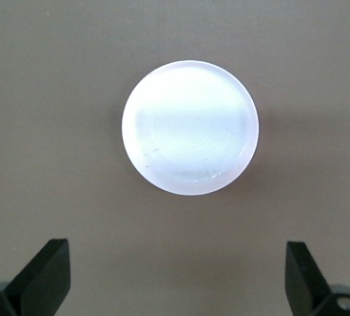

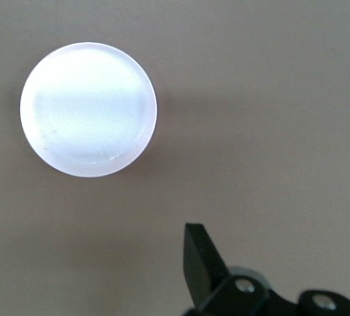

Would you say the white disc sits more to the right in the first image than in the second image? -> yes
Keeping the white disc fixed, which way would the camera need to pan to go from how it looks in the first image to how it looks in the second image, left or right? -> right
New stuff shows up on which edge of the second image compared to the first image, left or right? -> right
